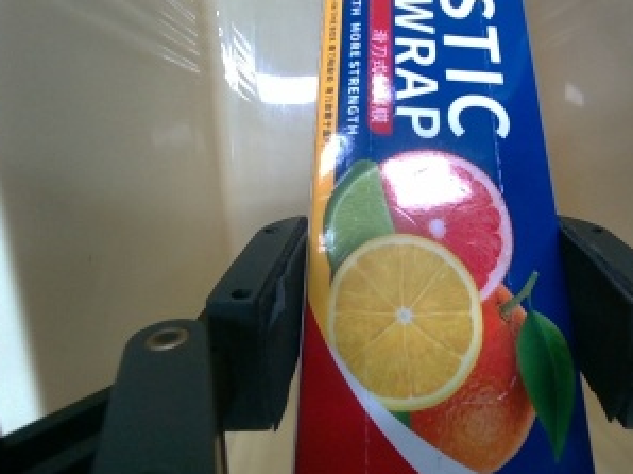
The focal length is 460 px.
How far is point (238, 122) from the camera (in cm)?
22.9
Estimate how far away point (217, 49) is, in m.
0.22
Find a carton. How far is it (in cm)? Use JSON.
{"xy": [442, 392], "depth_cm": 8.3}
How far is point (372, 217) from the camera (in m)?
0.09
